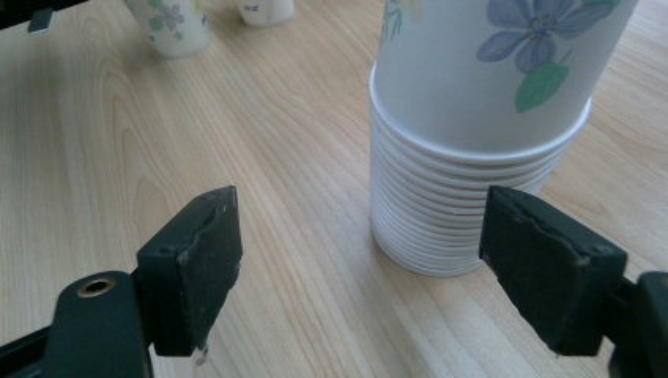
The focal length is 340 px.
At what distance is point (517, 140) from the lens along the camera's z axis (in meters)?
0.098

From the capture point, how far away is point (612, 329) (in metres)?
0.062

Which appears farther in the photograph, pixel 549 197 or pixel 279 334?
pixel 549 197

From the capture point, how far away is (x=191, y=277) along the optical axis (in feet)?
0.223

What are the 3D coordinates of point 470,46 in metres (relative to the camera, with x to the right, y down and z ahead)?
(0.032, -0.034, 0.080)

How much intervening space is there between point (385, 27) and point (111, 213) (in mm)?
211

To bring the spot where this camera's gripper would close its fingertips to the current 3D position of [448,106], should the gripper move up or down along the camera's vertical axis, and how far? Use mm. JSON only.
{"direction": "up", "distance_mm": 29}

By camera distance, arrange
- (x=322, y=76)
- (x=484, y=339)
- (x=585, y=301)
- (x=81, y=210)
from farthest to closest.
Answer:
(x=322, y=76) → (x=81, y=210) → (x=484, y=339) → (x=585, y=301)

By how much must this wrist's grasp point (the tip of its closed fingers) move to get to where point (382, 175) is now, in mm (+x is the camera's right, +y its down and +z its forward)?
(11, -12, 28)

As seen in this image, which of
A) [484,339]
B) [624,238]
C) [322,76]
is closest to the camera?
[484,339]

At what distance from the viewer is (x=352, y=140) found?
238 millimetres

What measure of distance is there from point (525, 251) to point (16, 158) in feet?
1.124

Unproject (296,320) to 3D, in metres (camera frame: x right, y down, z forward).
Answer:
(-0.018, 0.066, 0.172)

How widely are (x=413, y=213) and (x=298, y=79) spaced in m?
0.187

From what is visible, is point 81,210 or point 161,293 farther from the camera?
point 81,210

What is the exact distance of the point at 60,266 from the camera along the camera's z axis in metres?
0.203

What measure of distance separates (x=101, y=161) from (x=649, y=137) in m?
0.372

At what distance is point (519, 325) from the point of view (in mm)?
161

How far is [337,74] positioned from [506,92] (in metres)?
0.211

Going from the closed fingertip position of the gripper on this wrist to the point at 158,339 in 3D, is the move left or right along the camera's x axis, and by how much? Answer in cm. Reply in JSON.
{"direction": "left", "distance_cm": 4.4}

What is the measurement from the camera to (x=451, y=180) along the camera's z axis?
11.3cm

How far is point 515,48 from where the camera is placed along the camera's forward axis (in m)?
0.078

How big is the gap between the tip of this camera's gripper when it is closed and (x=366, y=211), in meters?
0.093

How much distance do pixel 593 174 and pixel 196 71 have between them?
31.0 centimetres

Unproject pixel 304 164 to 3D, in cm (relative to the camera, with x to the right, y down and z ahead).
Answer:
(-1.9, -1.6, 23.0)

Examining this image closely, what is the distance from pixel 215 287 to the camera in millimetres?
80

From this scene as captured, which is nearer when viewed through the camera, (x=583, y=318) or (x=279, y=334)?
(x=583, y=318)
